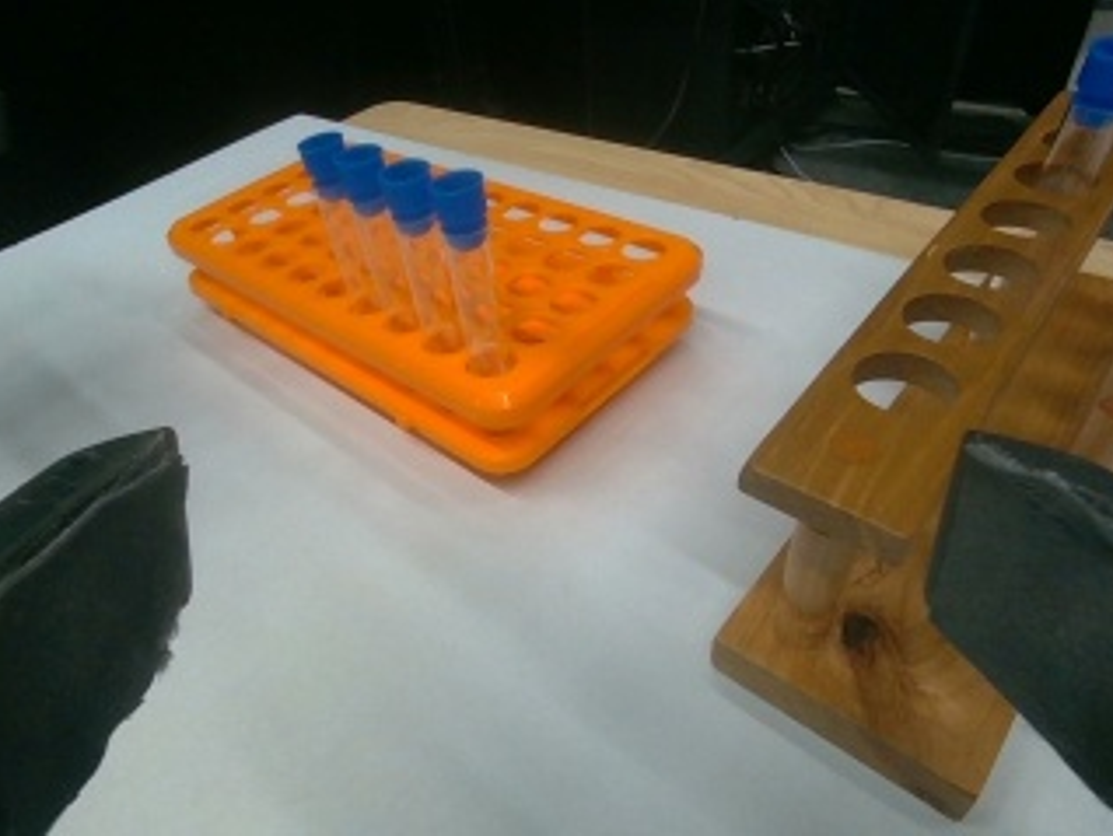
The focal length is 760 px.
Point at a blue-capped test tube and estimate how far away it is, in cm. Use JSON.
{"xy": [460, 204], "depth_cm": 21.6}
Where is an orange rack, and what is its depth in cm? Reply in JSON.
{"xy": [596, 274], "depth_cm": 30.3}
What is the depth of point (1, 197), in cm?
91.0
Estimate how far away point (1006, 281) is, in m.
0.206
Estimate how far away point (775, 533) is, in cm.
25.2
